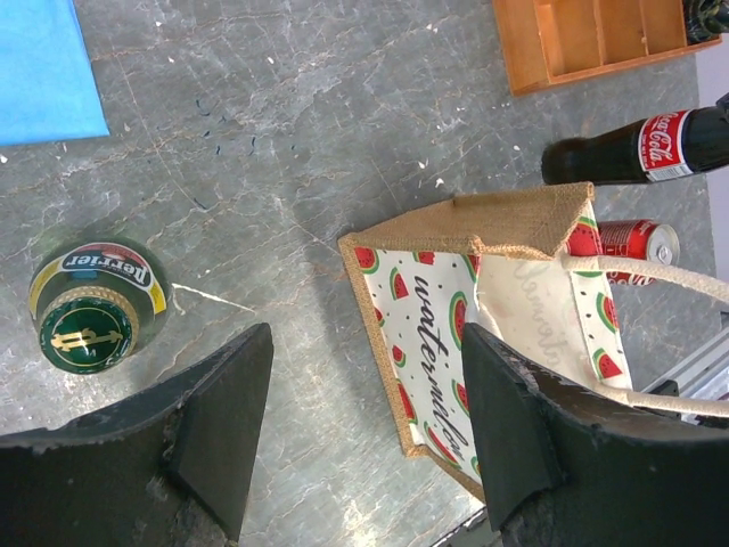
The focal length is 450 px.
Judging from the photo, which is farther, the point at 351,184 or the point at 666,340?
the point at 666,340

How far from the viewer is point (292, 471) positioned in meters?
0.371

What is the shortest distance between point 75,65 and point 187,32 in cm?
7.8

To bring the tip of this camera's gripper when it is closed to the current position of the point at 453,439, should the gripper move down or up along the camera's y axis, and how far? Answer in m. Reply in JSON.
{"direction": "down", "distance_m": 0.109}

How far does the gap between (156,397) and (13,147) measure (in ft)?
0.905

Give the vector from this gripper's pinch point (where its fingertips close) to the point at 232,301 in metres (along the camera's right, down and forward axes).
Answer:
(-0.104, 0.003, 0.191)

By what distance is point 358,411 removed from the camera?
15.69 inches

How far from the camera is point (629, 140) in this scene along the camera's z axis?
0.396 metres

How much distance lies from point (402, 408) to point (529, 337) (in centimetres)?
13.3

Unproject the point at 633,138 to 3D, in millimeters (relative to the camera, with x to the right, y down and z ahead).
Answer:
(234, -120, 392)

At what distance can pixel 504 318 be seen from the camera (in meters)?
0.429

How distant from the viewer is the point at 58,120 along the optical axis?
0.898ft

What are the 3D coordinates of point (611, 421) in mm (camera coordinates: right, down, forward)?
(38, 24, 70)

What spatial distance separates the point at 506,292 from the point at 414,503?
226mm

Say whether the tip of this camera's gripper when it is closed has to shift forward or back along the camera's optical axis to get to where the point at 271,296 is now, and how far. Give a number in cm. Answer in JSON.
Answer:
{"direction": "forward", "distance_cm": 20.5}

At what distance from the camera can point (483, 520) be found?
481mm

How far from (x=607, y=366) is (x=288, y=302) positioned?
0.256 metres

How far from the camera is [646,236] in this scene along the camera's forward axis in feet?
1.335

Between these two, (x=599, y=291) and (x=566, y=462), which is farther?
(x=599, y=291)

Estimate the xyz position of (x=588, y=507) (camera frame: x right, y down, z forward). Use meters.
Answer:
(0.031, 0.034, 0.064)

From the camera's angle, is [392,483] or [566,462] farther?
[392,483]

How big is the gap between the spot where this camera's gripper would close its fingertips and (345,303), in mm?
237

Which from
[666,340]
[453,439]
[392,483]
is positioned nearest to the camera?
[453,439]

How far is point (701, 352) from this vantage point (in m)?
0.684

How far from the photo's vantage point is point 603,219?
0.550m

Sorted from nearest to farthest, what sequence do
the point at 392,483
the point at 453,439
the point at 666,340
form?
the point at 453,439 < the point at 392,483 < the point at 666,340

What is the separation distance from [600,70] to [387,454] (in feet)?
1.455
